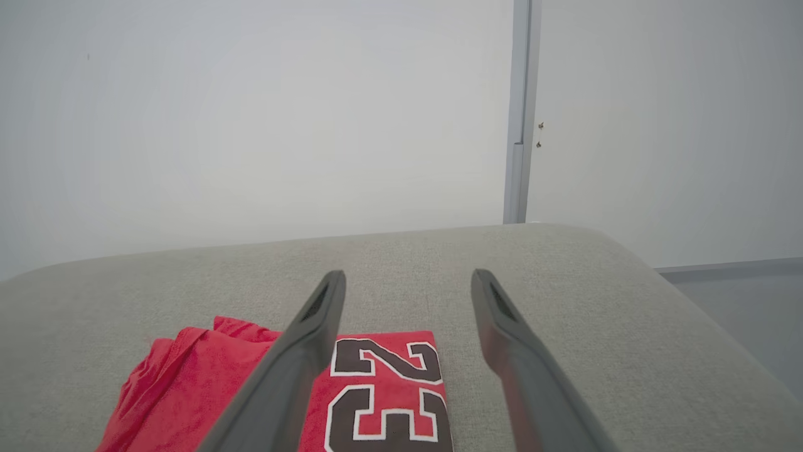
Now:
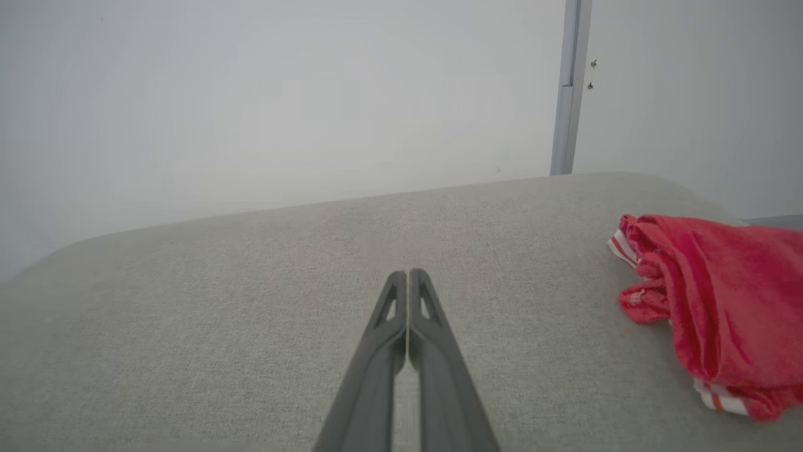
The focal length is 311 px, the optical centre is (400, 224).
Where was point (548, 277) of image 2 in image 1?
[468, 322]
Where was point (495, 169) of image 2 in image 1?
[454, 214]
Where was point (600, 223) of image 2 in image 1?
[523, 273]
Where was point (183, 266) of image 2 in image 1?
[141, 299]
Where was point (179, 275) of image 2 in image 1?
[135, 307]
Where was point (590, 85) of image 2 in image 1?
[538, 144]
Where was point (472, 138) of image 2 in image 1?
[433, 185]
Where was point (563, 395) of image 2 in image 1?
[458, 431]
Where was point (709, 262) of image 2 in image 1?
moved
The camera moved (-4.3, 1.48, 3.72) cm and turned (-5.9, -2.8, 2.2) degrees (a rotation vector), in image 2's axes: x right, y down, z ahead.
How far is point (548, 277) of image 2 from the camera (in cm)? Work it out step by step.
In image 1: (468, 322)
Lens distortion: small
Without the rotation = (468, 322) rotated by (5.9, 2.8, -2.2) degrees = (485, 286)
Parallax in x = 485 - 548 = -63 px
Pixels from centre = 485 - 400 = 85 px
Depth = (focal length · move right - pixels from centre · move ahead) / parallax = (311 · (-4.3) - 85 · 3.72) / (-63) = (-1337.3 - 316.2) / (-63) = -1653.5 / (-63) = 26.2 cm
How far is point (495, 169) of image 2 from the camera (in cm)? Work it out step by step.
In image 1: (454, 214)
Lens distortion: small
Without the rotation = (454, 214) rotated by (5.9, 2.8, -2.2) degrees = (469, 179)
Parallax in x = 469 - 495 = -26 px
Pixels from centre = 469 - 400 = 69 px
Depth = (focal length · move right - pixels from centre · move ahead) / parallax = (311 · (-4.3) - 69 · 3.72) / (-26) = (-1337.3 - 256.68) / (-26) = -1593.98 / (-26) = 61.3 cm
